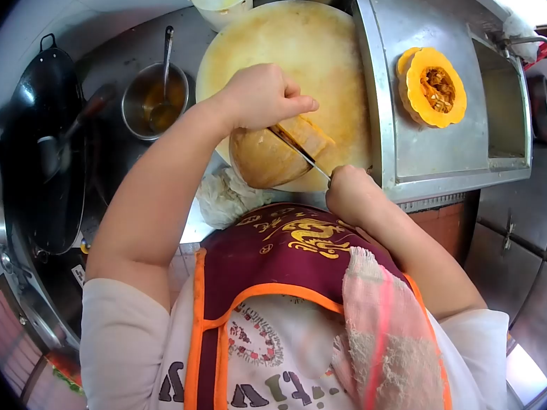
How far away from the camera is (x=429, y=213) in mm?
1282

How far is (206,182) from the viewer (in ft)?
1.457

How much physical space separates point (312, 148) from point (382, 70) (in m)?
0.212

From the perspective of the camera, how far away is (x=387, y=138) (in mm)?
327

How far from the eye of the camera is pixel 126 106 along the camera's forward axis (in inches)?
14.22

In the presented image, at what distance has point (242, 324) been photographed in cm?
14.7

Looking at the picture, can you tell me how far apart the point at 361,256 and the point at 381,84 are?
0.315 m

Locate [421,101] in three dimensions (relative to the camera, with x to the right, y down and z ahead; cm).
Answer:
(24.9, -17.4, 27.0)

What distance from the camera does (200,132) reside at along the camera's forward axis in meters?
0.194

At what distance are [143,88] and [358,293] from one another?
511 mm

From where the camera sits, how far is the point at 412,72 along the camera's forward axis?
10.00 inches

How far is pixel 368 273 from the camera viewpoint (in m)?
0.135

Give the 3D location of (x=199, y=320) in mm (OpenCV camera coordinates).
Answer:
(-59, 90, 145)

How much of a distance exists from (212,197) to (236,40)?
0.320 metres

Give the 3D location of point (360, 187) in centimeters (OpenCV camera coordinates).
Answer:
(10.4, -2.1, 24.5)

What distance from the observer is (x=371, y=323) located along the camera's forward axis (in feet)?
0.387

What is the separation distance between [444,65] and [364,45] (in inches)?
6.38
